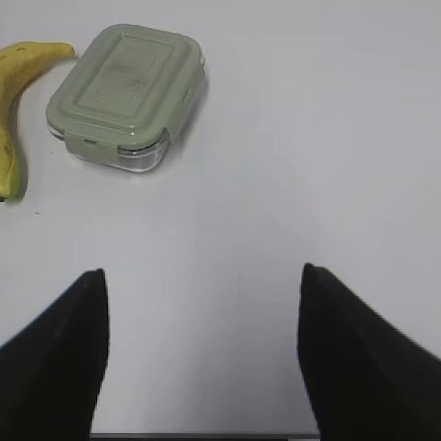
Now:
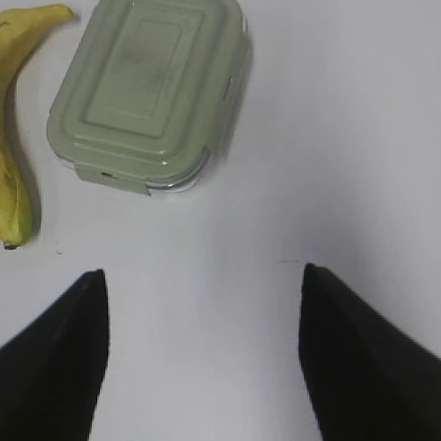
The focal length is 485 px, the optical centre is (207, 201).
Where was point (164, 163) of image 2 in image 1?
[132, 133]
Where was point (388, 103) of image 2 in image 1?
[306, 126]
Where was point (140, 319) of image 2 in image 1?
[99, 262]
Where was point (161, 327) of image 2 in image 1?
[116, 268]
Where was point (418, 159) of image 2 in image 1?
[326, 162]
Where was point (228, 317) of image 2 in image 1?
[172, 263]
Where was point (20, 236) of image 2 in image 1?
[9, 190]
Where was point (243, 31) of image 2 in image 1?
[201, 62]
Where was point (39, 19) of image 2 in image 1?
[48, 50]
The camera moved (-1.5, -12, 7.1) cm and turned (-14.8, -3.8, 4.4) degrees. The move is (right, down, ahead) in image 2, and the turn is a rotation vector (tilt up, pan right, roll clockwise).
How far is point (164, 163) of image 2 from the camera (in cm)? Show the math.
Match in image 1: (132, 133)
Lens distortion: small
Corrected for the turn = (132, 133) rotated by (14.8, 3.8, -4.4) degrees = (150, 4)
Shift in y = 4 - 163 = -159 px
Pixels from centre = 4 - 201 = -197 px
Depth = (focal length × move down - pixels from centre × move ahead) / shift = (485 × (-12) - (-197) × 7.1) / (-159) = (-5820 - (-1398.7)) / (-159) = -4421.3 / (-159) = 27.8 cm
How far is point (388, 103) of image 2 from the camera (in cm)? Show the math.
Match in image 1: (306, 126)
Lens distortion: small
Corrected for the turn = (306, 126) rotated by (14.8, 3.8, -4.4) degrees = (338, -23)
Shift in y = -23 - 103 = -126 px
Pixels from centre = -23 - 201 = -224 px
Depth = (focal length × move down - pixels from centre × move ahead) / shift = (485 × (-12) - (-224) × 7.1) / (-126) = (-5820 - (-1590.4)) / (-126) = -4229.6 / (-126) = 33.6 cm
